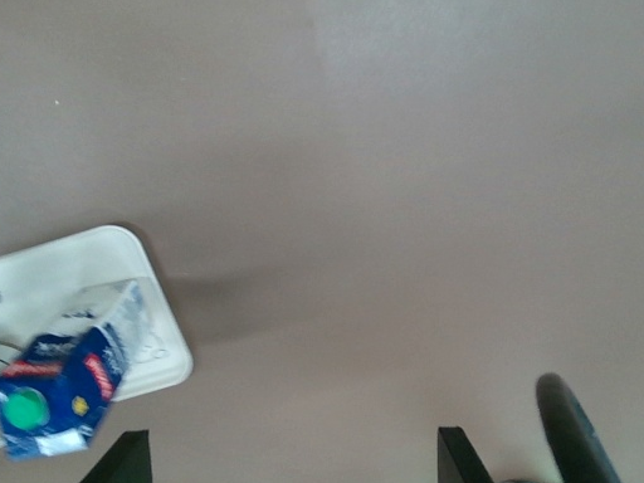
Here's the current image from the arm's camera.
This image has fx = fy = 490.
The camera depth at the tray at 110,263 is 57 centimeters.
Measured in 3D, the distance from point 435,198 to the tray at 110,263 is 39 centimeters.
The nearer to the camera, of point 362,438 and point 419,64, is point 419,64.
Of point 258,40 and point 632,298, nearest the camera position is point 258,40.
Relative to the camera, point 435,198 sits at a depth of 57 centimeters.
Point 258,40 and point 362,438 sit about 52 centimeters from each other.
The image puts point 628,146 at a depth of 56 centimeters.
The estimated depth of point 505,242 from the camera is 59 centimeters.
